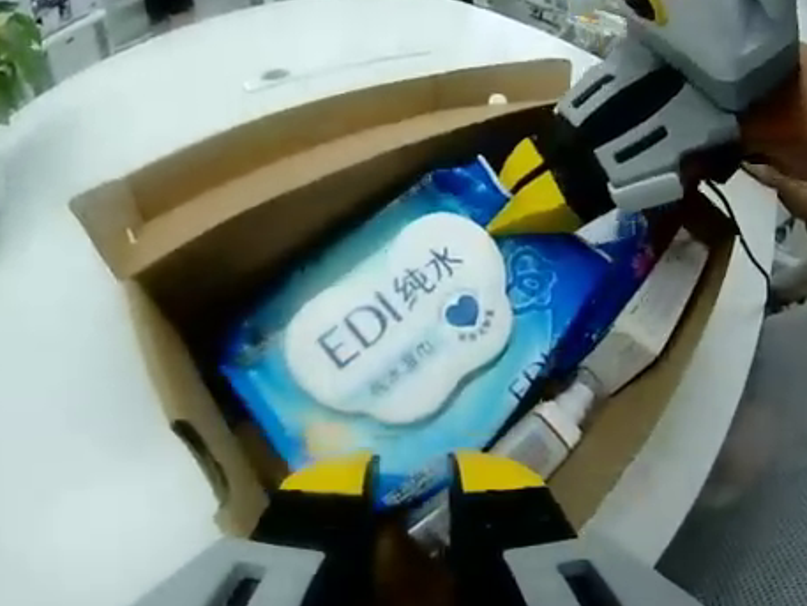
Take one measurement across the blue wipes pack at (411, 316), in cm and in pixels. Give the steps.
Real size ≈ 11.0 cm
Edges: (340, 240), (507, 418)
Apparent size = √((507 - 340)² + (418 - 240)²) = 244 px
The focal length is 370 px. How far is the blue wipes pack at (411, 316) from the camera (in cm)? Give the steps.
Distance = focal length · real size / apparent size = 370 · 11.0 / 244 = 16.7 cm
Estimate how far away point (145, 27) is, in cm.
167.4
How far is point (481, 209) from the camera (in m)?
0.181
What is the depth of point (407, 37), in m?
0.536
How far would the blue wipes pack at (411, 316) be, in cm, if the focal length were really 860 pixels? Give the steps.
Distance = focal length · real size / apparent size = 860 · 11.0 / 244 = 38.8 cm
